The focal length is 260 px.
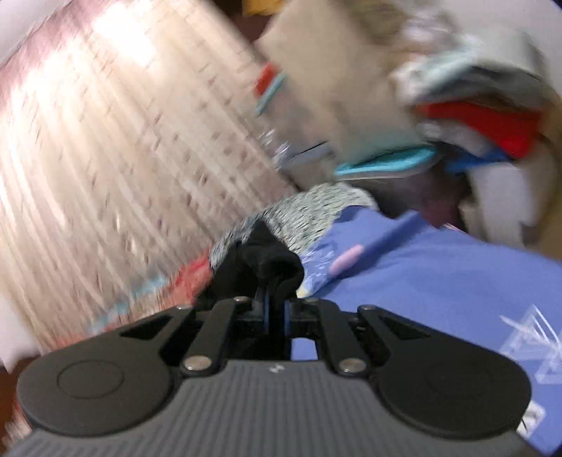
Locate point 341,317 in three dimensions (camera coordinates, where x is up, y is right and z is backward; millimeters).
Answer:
(-30, 22, -79)

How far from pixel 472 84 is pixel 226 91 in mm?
1262

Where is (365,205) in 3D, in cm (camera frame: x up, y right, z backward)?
(4.5, 21.0, -57.8)

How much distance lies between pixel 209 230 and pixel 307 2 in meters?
1.153

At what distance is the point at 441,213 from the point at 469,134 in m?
0.202

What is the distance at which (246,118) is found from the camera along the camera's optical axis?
4.212 ft

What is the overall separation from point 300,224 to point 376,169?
280 mm

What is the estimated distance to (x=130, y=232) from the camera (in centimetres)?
123.7

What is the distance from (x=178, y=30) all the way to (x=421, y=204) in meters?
1.516

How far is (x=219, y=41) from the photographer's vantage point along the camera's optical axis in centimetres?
118.5

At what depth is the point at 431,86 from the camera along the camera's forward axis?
0.249m

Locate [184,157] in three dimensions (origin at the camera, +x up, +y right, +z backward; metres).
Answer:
(0.345, -0.460, -1.252)

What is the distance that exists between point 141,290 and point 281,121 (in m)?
1.069

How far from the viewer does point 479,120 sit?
242mm

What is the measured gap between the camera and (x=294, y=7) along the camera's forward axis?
1.304 ft

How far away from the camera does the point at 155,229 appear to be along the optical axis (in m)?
1.271

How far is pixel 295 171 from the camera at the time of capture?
1.190 metres

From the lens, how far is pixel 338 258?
48.2 centimetres

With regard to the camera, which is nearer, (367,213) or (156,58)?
(367,213)

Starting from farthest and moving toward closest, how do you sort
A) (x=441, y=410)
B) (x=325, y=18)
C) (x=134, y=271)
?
(x=134, y=271), (x=325, y=18), (x=441, y=410)

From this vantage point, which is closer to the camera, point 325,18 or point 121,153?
point 325,18

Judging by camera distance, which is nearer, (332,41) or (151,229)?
(332,41)

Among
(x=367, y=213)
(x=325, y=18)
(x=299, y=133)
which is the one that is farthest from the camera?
(x=299, y=133)
